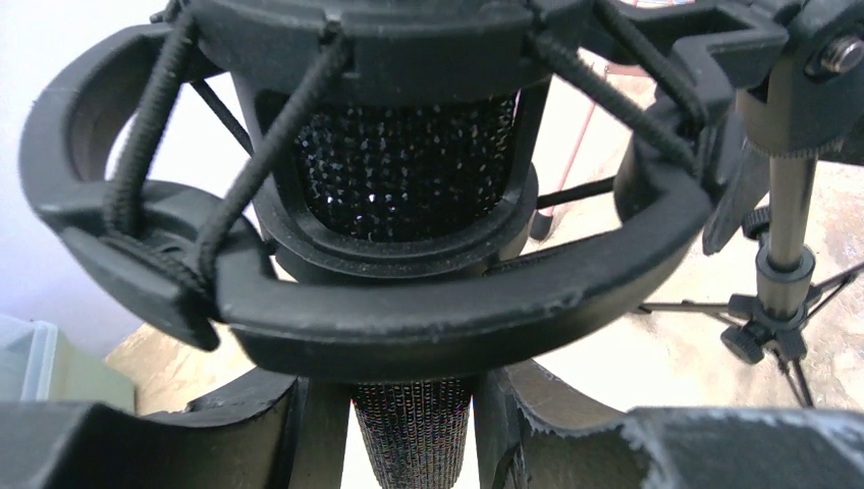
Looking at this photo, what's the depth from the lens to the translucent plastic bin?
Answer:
around 37.1 centimetres
